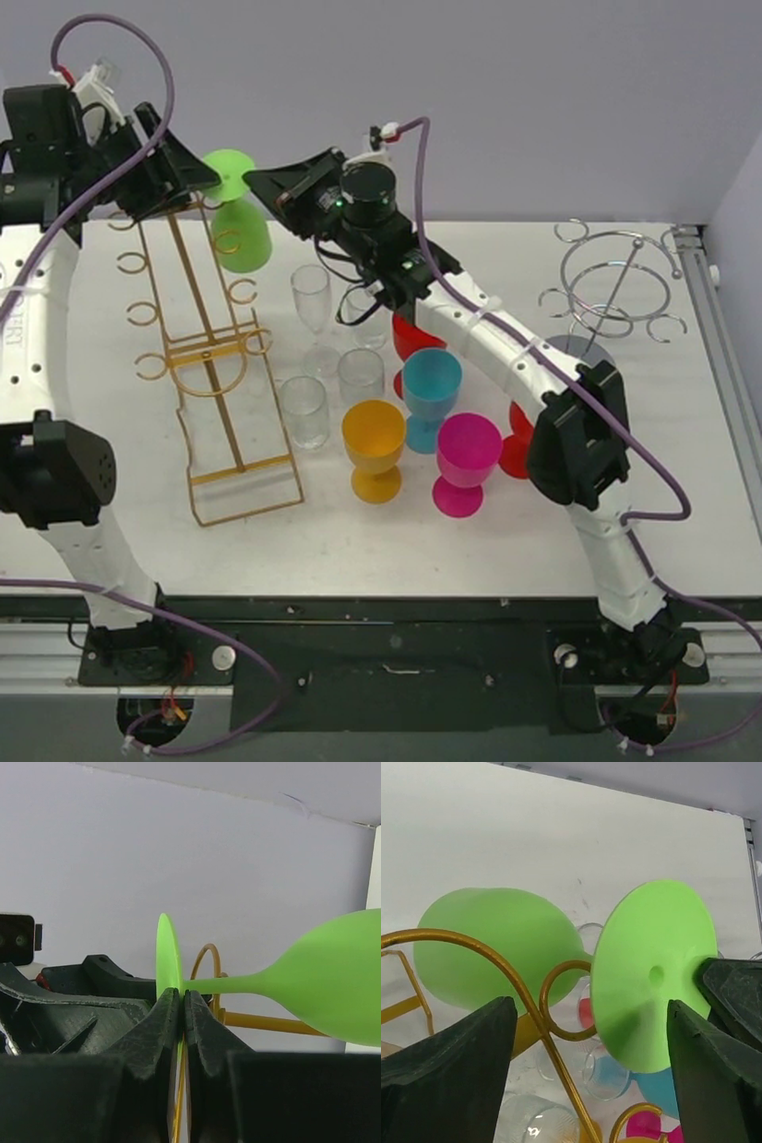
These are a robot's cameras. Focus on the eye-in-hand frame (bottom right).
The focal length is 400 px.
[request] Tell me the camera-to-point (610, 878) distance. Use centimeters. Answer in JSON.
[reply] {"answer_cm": 63.3}
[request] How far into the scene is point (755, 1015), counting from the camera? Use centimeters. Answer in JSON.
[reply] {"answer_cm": 17.7}
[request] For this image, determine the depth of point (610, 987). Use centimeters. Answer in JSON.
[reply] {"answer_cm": 13.9}
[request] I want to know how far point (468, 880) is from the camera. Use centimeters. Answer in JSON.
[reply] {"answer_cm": 50.2}
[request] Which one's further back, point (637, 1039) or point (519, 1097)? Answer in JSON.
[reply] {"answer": "point (519, 1097)"}
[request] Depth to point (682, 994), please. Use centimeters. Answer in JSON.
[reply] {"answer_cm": 16.4}
